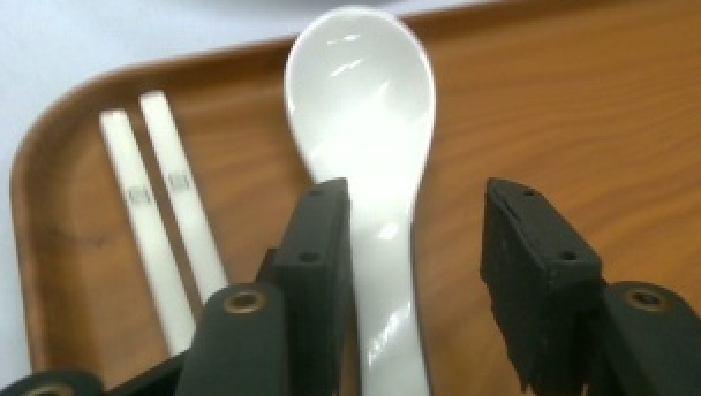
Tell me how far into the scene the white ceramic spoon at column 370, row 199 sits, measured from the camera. 11.2 cm.
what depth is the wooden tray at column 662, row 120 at 17.3 cm.
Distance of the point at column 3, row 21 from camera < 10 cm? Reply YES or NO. NO.
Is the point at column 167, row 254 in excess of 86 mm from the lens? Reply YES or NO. YES.
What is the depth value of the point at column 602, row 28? 19.6 cm.
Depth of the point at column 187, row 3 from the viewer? 17.6 cm.
